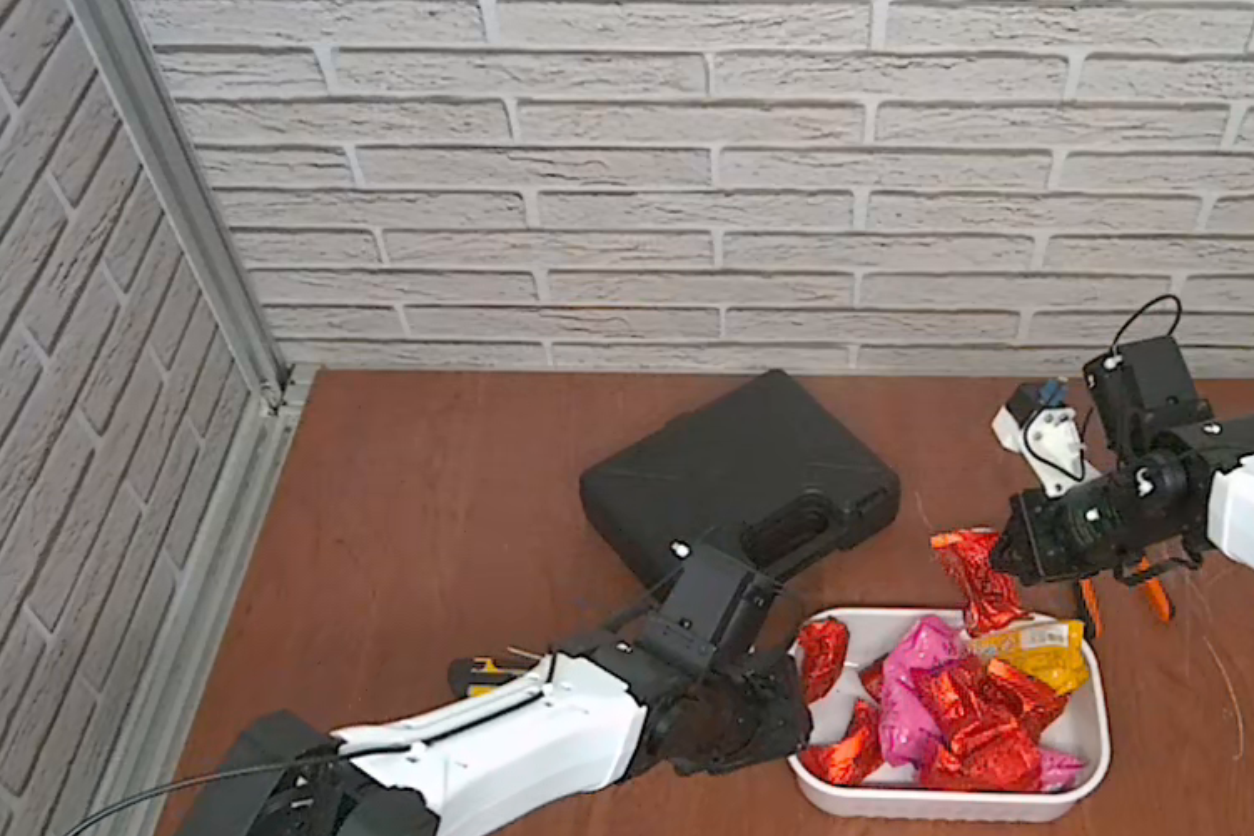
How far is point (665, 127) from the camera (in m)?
1.056
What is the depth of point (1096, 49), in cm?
99.6
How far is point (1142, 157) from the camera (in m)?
1.074
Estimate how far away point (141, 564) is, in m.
1.041
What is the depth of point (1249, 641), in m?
1.046
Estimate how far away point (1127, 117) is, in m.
1.046
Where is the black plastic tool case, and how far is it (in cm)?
(730, 466), 110.4 cm
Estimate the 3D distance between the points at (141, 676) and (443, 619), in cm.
26.7
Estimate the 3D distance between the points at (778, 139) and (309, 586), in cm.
57.5
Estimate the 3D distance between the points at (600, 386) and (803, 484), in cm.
27.8
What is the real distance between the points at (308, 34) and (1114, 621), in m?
0.834
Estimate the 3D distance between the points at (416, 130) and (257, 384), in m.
0.351
